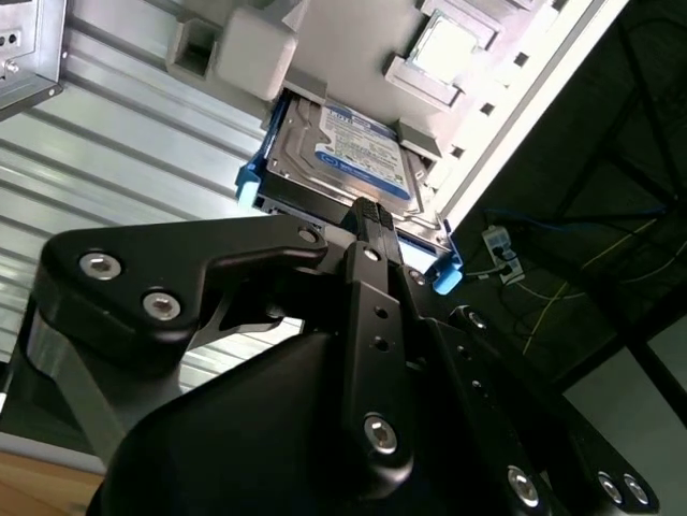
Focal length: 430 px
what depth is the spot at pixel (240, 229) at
10.2 centimetres
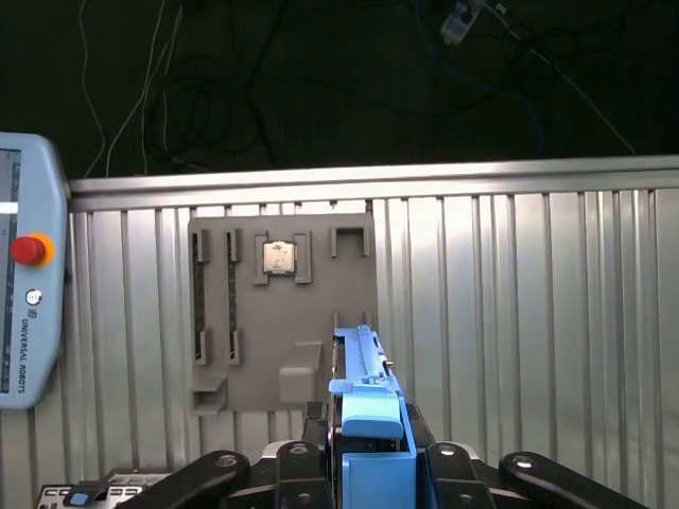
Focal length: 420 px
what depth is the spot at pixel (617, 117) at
131.8 centimetres
